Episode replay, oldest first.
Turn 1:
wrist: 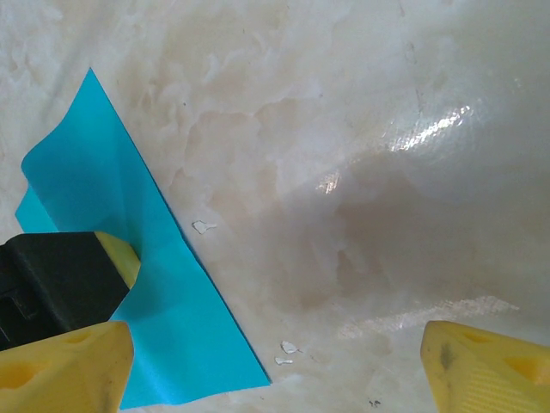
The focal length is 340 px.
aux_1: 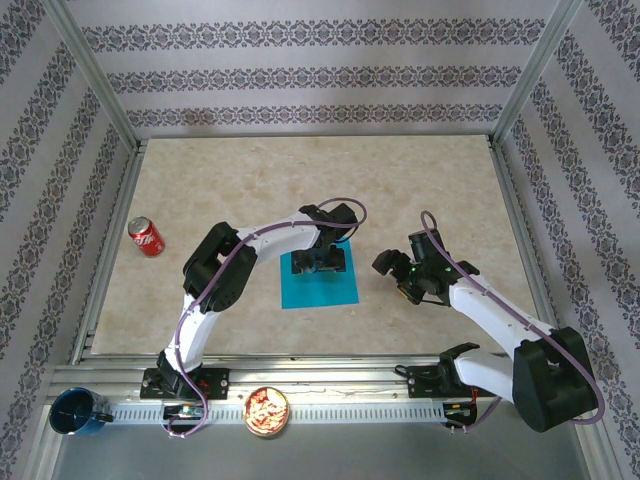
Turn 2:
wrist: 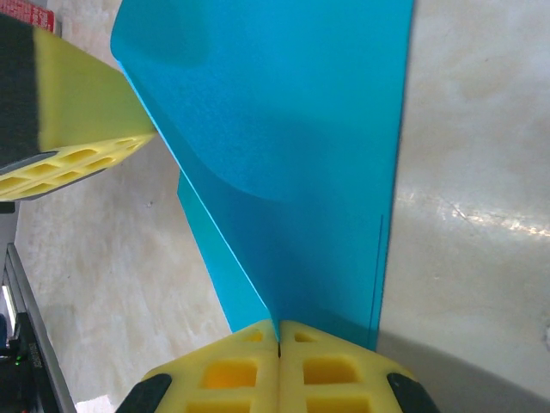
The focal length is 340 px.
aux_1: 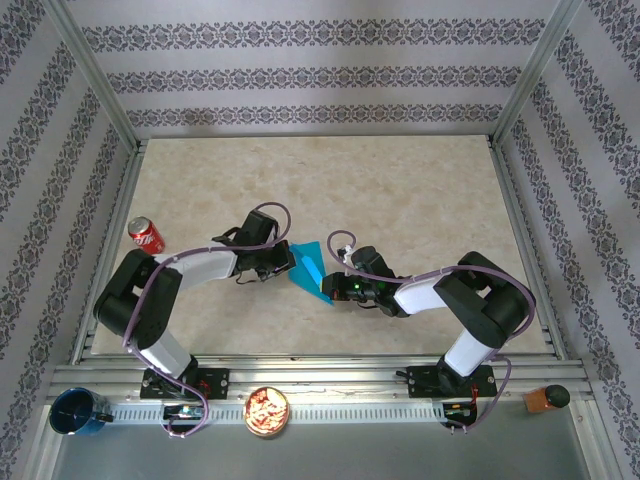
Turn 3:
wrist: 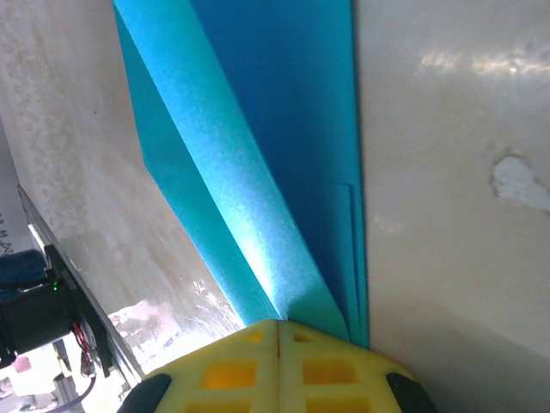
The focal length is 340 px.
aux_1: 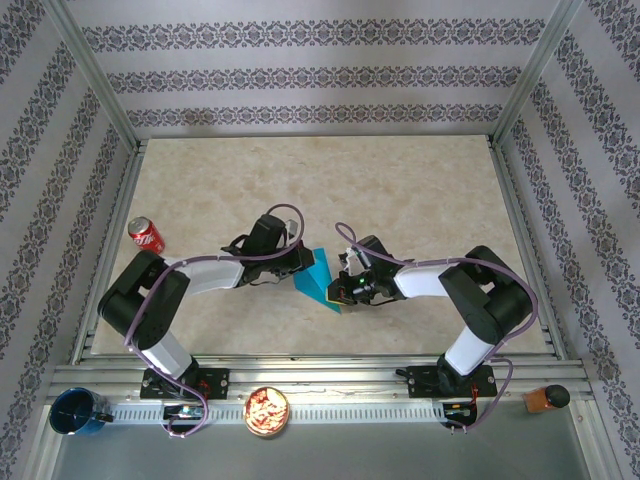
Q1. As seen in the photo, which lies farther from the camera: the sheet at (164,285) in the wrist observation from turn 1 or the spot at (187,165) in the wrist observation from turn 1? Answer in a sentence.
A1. Seen from the camera, of the sheet at (164,285) in the wrist observation from turn 1 and the spot at (187,165) in the wrist observation from turn 1 the further one is the sheet at (164,285) in the wrist observation from turn 1.

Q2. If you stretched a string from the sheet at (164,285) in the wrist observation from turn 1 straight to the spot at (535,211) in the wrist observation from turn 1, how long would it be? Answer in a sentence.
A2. A straight line from the sheet at (164,285) in the wrist observation from turn 1 to the spot at (535,211) in the wrist observation from turn 1 would be 18.2 cm long.

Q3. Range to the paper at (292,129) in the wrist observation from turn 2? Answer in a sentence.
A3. Judging by eye, the paper at (292,129) in the wrist observation from turn 2 is 9.5 cm from the camera.

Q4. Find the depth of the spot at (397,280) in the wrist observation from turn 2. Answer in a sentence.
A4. The range from the camera to the spot at (397,280) in the wrist observation from turn 2 is 8.5 cm.

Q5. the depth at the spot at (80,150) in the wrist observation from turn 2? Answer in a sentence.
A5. From where the picture was taken, the spot at (80,150) in the wrist observation from turn 2 is about 11.0 cm away.

